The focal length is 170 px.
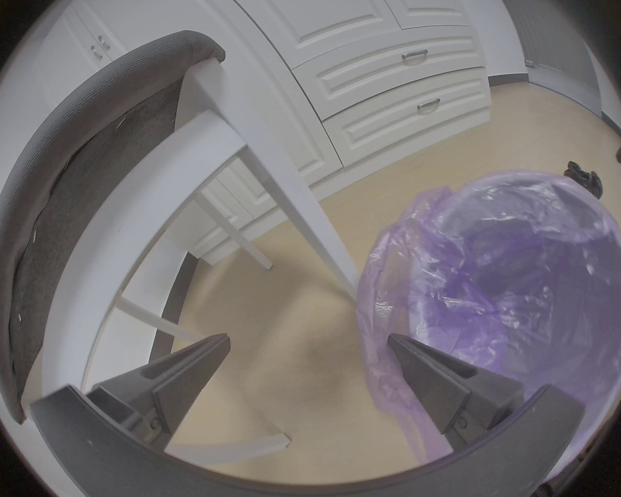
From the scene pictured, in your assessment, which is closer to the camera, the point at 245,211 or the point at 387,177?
the point at 387,177

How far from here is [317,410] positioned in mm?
251

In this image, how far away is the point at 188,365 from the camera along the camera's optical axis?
5.2 centimetres

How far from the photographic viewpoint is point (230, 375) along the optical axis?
0.39 m

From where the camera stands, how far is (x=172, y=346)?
600 millimetres

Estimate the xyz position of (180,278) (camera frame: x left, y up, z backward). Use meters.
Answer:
(0.734, -0.167, -0.825)

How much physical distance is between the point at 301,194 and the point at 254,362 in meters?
0.44

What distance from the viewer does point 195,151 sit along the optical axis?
0.08 meters

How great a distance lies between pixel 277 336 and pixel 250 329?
0.11 meters

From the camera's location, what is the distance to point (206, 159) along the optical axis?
3.18 inches

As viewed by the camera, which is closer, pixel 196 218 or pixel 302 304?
pixel 302 304

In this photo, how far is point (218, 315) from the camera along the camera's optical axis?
57.4 centimetres

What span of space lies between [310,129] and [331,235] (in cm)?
49.3

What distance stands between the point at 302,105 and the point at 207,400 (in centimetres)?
92.9

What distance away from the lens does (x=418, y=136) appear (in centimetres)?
53.3

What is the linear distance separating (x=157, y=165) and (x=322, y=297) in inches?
15.62

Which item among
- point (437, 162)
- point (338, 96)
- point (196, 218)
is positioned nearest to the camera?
point (338, 96)

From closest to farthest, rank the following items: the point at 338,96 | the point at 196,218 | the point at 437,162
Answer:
1. the point at 338,96
2. the point at 437,162
3. the point at 196,218

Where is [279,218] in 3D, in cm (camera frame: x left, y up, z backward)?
(13.0, 12.6, -71.9)

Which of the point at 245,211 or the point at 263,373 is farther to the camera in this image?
the point at 245,211

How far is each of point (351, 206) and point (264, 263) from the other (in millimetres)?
347

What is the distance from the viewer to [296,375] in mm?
317

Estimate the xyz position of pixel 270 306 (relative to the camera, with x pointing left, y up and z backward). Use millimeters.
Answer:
(116, -168, -479)
